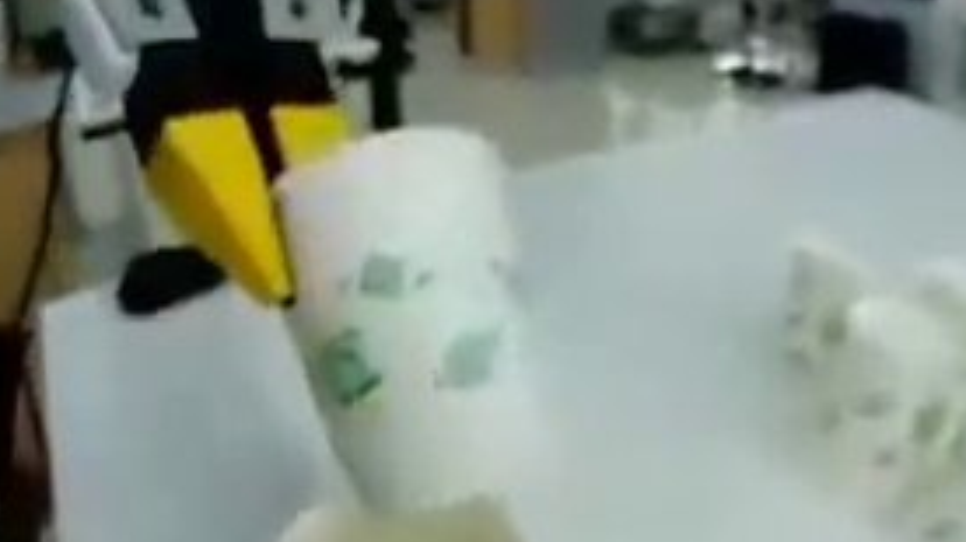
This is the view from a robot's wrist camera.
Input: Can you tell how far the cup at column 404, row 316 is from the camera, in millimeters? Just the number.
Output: 159
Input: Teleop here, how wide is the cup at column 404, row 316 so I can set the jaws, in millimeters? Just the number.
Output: 52
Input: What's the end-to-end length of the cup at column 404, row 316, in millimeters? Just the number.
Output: 84
